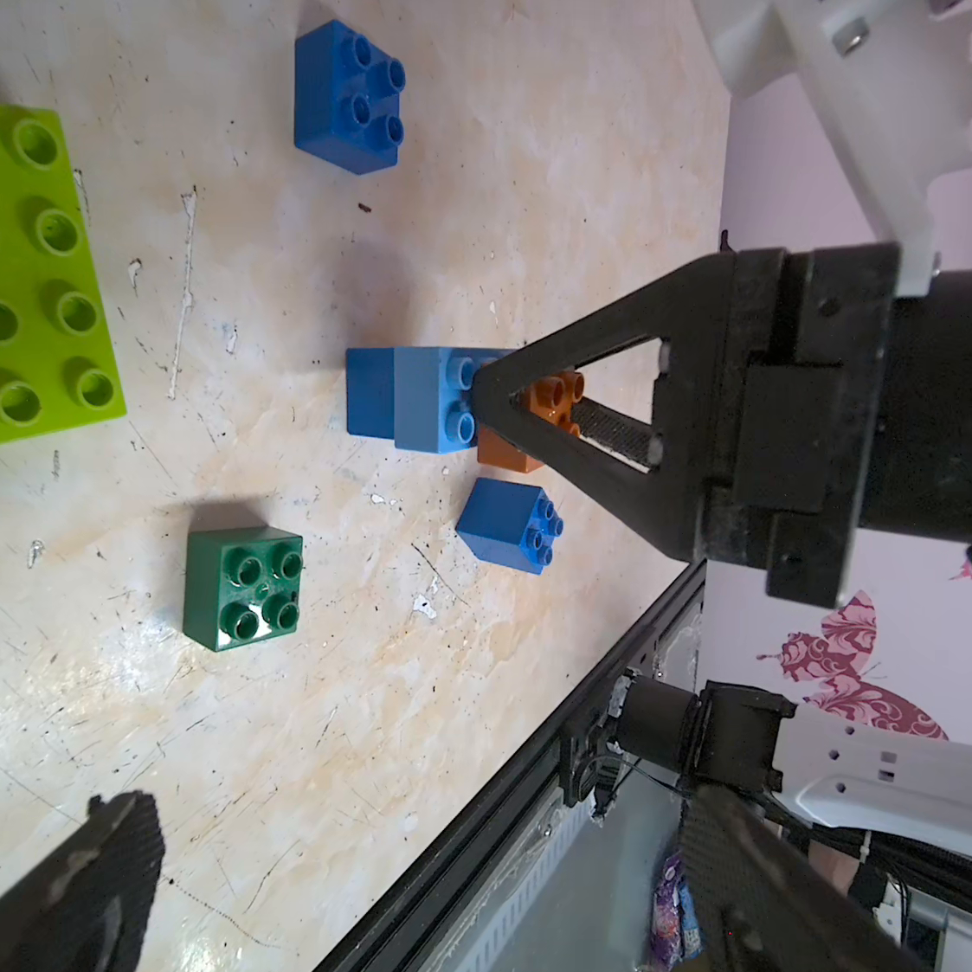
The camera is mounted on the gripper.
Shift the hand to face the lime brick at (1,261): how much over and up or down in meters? 0.087 metres to the left, 0.075 metres up
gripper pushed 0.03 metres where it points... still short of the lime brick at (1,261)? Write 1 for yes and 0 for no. 1
